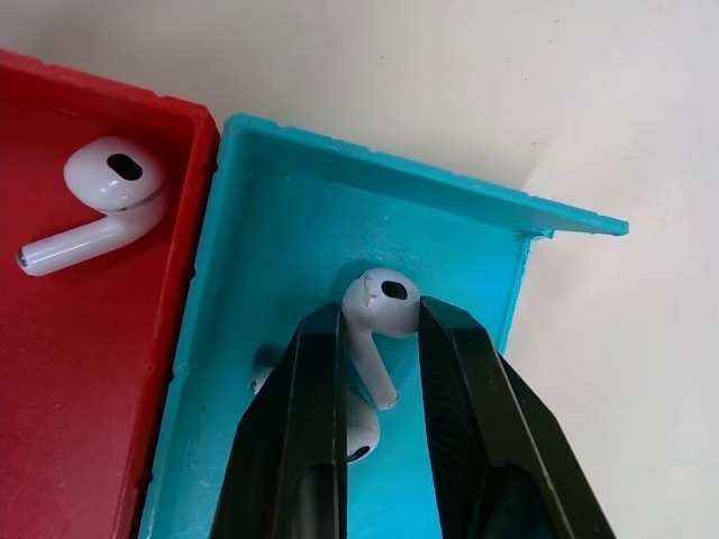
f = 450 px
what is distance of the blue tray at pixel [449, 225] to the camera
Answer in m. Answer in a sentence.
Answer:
It's about 0.11 m away.
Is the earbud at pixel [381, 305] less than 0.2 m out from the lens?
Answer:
yes
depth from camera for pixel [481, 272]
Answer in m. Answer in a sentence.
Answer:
I'd say 0.11 m.
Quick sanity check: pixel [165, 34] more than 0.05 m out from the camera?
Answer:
yes
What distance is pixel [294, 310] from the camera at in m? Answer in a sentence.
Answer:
It's about 0.10 m away.
